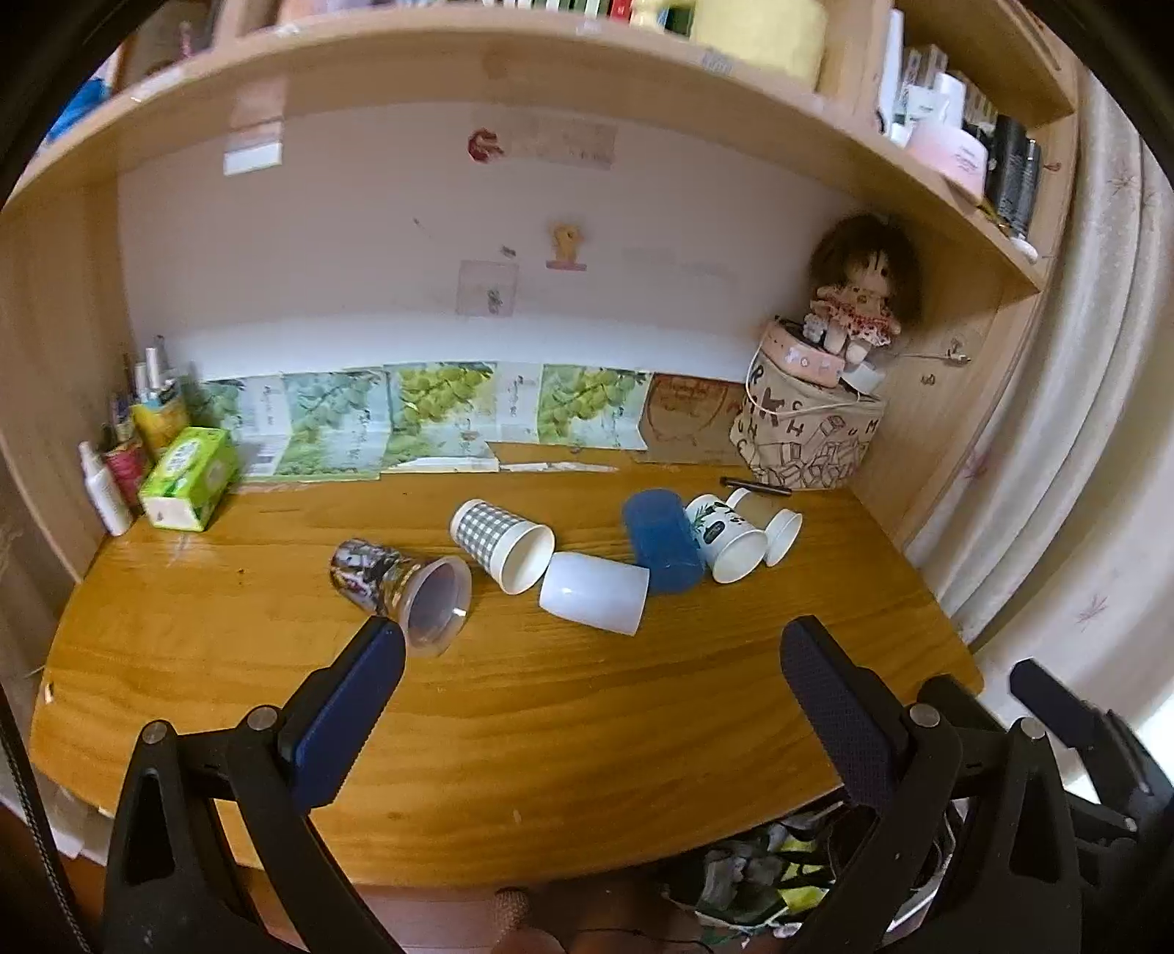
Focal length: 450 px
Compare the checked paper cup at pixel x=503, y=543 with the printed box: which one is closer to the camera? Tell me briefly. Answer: The checked paper cup is in front.
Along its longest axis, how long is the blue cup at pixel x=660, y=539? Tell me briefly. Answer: Roughly 11.6 centimeters at its longest.
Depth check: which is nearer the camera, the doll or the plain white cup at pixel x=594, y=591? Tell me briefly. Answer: The nearer one is the plain white cup.
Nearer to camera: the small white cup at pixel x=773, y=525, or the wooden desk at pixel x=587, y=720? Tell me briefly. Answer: The wooden desk, I think.
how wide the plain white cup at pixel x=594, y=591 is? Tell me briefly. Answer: roughly 6.1 centimeters
